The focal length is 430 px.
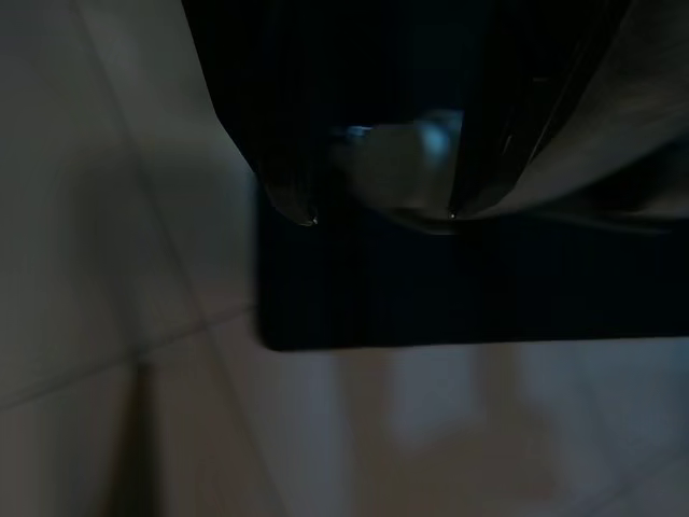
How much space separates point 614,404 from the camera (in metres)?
0.875

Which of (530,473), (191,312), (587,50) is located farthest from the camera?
(530,473)

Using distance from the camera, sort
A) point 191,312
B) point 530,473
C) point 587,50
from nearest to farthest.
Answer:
1. point 587,50
2. point 191,312
3. point 530,473

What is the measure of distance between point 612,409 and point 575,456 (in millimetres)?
126

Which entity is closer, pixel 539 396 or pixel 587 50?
pixel 587 50

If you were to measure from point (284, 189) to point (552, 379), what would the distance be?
895 mm

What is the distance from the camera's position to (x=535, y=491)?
0.822 metres

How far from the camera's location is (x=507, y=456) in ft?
2.664

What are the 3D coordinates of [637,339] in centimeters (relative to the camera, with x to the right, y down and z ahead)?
(61.6, 15.7, 88.9)

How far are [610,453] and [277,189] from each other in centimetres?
104.1

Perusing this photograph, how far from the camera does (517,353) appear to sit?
824 millimetres

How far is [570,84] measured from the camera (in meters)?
0.069

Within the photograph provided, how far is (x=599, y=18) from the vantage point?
0.061 metres

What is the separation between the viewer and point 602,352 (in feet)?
2.857

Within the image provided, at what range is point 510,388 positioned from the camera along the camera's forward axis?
0.819m

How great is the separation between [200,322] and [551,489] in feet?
2.442

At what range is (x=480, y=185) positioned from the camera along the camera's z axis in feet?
0.302

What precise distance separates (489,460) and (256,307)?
0.531 m

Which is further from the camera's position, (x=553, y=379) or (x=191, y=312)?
(x=553, y=379)

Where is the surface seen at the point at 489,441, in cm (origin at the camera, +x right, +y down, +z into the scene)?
(27.3, 33.5, 80.5)

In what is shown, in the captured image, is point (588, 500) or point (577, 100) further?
point (588, 500)

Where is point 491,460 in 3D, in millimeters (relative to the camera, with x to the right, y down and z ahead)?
(277, 372, 804)

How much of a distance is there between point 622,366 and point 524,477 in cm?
31.5
